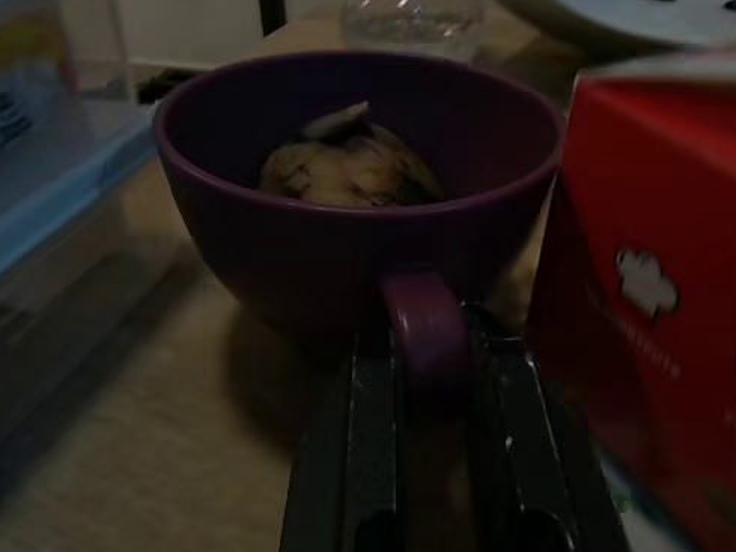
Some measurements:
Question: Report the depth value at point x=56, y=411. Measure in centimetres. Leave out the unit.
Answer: 17.3

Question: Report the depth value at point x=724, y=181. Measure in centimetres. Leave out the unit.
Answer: 9.1

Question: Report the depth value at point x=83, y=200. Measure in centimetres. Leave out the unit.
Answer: 17.9

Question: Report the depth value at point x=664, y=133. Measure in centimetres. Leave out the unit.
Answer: 10.1

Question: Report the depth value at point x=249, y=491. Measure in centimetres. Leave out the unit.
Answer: 15.4

